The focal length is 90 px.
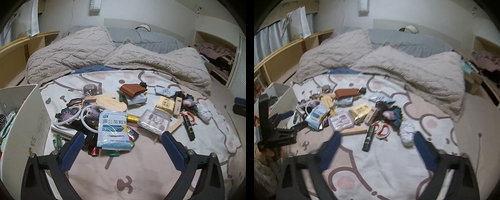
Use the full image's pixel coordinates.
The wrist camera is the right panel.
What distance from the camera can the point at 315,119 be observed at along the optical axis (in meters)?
0.282

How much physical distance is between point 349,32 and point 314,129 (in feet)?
2.623

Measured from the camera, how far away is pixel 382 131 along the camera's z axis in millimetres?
289

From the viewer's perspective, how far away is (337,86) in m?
0.450

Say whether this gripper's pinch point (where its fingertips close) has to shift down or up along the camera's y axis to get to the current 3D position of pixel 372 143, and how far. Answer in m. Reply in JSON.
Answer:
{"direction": "down", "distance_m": 0.073}

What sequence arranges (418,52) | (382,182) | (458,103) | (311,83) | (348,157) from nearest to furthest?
(382,182) < (348,157) < (458,103) < (311,83) < (418,52)

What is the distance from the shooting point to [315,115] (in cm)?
29.0

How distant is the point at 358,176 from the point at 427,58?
737 millimetres

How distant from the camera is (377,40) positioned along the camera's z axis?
688mm

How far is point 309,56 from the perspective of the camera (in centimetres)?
50.9

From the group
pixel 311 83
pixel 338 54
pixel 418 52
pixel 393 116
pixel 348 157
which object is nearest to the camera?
pixel 348 157

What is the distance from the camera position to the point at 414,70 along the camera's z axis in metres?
0.426

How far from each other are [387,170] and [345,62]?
0.665 metres

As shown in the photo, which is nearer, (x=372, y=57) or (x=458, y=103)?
(x=458, y=103)

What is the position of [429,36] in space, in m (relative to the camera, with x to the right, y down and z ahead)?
(0.490, -0.648, 0.614)

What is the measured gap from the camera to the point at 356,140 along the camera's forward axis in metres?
0.267

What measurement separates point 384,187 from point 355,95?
13.25 inches

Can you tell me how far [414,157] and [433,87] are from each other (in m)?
0.297

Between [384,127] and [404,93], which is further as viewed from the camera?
[404,93]

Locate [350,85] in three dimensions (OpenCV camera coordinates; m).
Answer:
(-0.133, -0.098, 0.450)

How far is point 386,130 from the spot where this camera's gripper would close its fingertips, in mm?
168

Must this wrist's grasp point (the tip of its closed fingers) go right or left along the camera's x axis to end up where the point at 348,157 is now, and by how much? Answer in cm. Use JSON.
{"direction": "left", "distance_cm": 8.2}

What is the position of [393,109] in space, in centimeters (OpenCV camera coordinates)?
(5.0, 1.2, 30.4)

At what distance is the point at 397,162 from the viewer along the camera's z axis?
8.62 inches

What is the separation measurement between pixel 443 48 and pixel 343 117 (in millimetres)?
942

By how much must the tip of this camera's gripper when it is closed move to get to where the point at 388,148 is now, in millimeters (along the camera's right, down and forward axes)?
(29, 83, 121)

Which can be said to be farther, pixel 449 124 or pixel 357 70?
pixel 357 70
